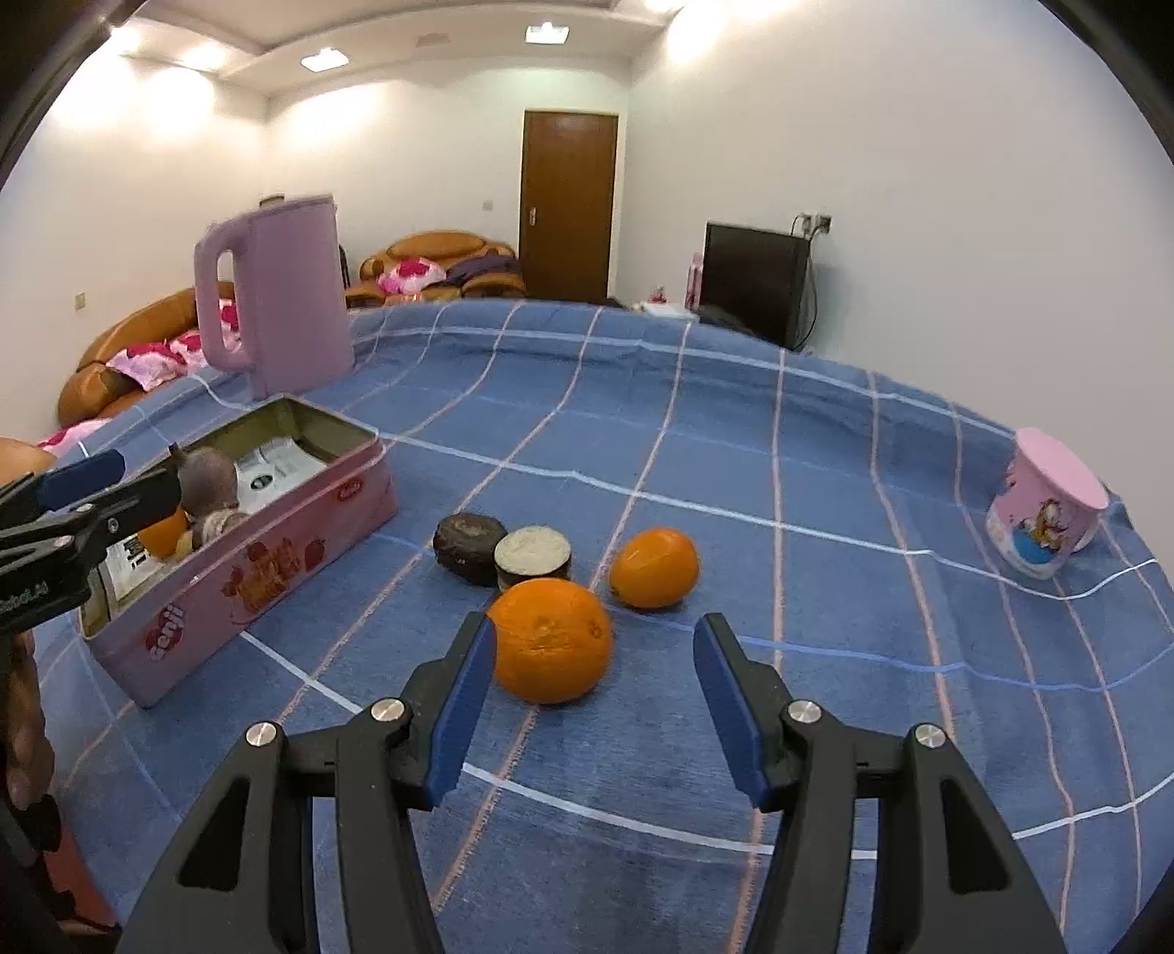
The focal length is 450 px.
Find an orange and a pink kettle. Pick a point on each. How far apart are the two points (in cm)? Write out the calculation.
Orange: pixel (552, 624), depth: about 14.6 cm
Pink kettle: pixel (295, 329), depth: about 37.0 cm
Difference across the image: about 37.1 cm
Depth difference = 37.0 - 14.6 = 22.4 cm
Distance = sqrt(difference across the image^2 + depth difference^2) = sqrt(37.1^2 + 22.4^2) = 43.3 cm
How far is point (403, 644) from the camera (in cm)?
17.1
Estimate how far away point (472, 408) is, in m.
0.36
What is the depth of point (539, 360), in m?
0.40
